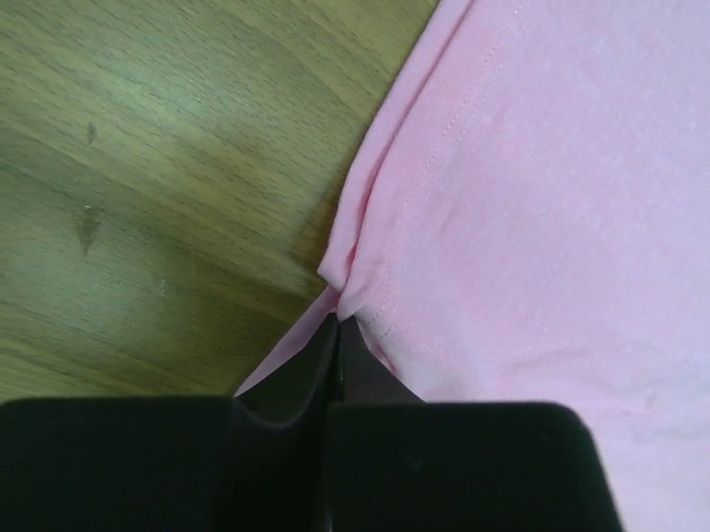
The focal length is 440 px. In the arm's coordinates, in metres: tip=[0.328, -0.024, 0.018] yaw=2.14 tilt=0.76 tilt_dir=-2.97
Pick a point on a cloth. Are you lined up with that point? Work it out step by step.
Cloth: at (518, 254)
Spot straight below the gripper: (335, 321)
Offset right in the picture ≈ 0.077 m
Offset up in the picture ≈ 0.020 m
Picture right, in the arm's axes = (cos(yaw), sin(yaw)) = (cos(2.14), sin(2.14)) = (-0.539, 0.842)
Picture up, in the arm's axes = (-sin(yaw), cos(yaw)) = (-0.842, -0.539)
Move = offset right · picture right + offset up · picture up = 0.077 · (-0.539, 0.842) + 0.020 · (-0.842, -0.539) = (-0.058, 0.054) m
New position = tip + move = (0.328, -0.024) + (-0.058, 0.054) = (0.270, 0.030) m
Distance to move = √((-0.058)² + 0.054²) = 0.079 m
Lined up (within 0.02 m)? 0.079 ≥ 0.02, so no
